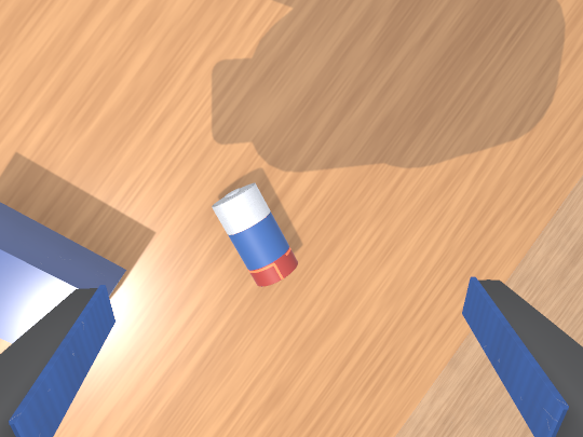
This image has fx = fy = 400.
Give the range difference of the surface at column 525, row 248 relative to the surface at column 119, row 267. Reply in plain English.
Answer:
It's 5.6 centimeters deeper.
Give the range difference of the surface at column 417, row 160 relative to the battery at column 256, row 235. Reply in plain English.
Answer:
It's 4.1 centimeters deeper.
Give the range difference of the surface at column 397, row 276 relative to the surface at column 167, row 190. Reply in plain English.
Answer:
It's 3.7 centimeters deeper.
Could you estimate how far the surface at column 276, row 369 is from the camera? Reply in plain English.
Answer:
Looks like 24.5 centimeters.
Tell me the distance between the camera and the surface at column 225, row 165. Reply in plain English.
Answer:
The depth is 22.1 centimeters.
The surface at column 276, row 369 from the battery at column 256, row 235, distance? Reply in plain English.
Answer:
9.3 centimeters
